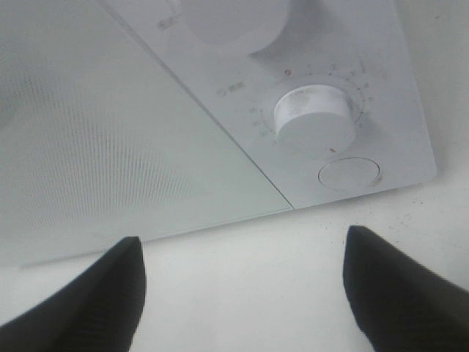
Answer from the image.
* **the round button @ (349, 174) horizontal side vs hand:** right
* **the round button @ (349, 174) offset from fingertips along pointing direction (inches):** 4
